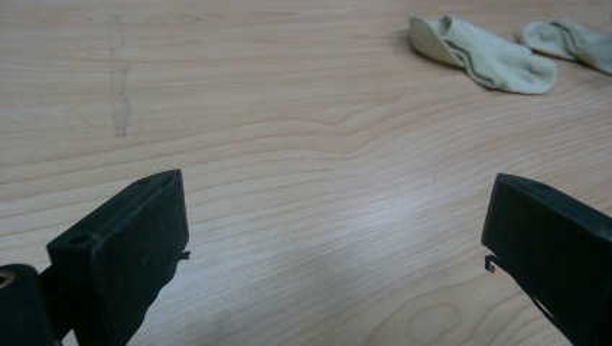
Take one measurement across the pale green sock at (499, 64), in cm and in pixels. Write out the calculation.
Real size: about 12.7 cm
Edges: (410, 26), (550, 86)
Size in pixels = sqrt((550 - 410)^2 + (86 - 26)^2) = 152 px
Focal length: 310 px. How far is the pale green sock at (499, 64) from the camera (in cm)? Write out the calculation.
Distance = focal length * real size / size in pixels = 310 * 12.7 / 152 = 25.9 cm
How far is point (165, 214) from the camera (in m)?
0.078
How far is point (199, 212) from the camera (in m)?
0.142
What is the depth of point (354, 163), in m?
0.175
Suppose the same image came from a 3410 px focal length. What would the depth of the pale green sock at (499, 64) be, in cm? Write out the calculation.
Distance = focal length * real size / size in pixels = 3410 * 12.7 / 152 = 284.9 cm
